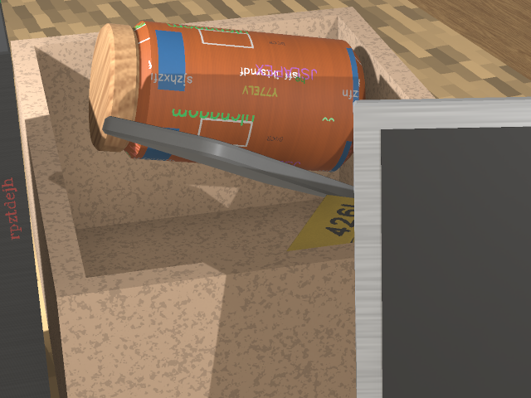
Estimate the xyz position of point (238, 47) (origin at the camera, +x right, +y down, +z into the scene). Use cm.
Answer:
(-1.4, -7.9, 73.2)

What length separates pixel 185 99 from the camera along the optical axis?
0.715 m

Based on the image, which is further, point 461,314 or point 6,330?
point 6,330

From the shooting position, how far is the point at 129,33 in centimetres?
72.3

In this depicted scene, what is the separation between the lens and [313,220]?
668 millimetres

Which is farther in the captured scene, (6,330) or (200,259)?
(200,259)

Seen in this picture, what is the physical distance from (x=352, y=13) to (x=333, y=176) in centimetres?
10.4

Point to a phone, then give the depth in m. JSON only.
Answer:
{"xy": [226, 157], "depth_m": 0.613}

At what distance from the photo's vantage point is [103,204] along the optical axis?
83.6cm

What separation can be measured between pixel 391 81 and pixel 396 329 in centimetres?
25.9

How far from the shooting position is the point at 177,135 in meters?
0.619

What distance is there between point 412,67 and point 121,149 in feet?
1.296

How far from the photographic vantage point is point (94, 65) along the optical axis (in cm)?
75.5

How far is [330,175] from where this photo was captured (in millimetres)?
861

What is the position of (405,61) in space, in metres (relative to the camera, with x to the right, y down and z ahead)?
(0.108, -0.106, 1.086)

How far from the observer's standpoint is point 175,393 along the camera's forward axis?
56.0 centimetres

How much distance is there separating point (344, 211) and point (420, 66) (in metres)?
0.422

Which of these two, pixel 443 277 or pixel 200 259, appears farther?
pixel 200 259
